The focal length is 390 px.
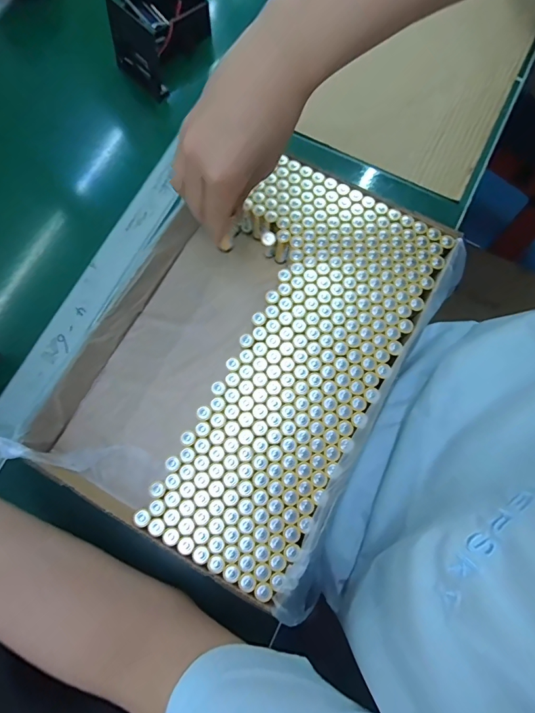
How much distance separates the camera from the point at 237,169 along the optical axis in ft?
0.90

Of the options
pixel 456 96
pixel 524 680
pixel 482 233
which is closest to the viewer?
pixel 524 680

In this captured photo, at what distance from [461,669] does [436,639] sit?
0.90 inches

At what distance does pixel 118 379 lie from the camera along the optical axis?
1.291 ft

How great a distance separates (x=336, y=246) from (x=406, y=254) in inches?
2.64

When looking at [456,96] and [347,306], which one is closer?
[347,306]

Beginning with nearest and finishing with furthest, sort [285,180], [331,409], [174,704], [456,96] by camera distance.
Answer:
[174,704], [331,409], [285,180], [456,96]

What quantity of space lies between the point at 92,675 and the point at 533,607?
0.28m

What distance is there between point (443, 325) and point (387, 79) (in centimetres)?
31.4

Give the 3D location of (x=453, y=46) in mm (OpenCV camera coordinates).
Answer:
(218, -365, 477)

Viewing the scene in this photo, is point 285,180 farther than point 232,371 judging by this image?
Yes

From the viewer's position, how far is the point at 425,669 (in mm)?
230

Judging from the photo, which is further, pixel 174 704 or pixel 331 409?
pixel 331 409

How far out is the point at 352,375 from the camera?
356 mm

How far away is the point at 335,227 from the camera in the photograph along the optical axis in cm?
38.9

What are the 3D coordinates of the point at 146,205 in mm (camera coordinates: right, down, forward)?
(-139, -172, 443)

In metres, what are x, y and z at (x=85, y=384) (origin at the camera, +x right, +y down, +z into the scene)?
(-0.181, 0.028, 0.381)

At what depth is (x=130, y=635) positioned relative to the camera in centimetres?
29.0

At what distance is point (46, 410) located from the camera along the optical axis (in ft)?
1.11

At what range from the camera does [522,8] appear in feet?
1.63

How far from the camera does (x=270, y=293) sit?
371 mm

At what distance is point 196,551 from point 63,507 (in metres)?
0.15

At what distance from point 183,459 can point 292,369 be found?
123mm
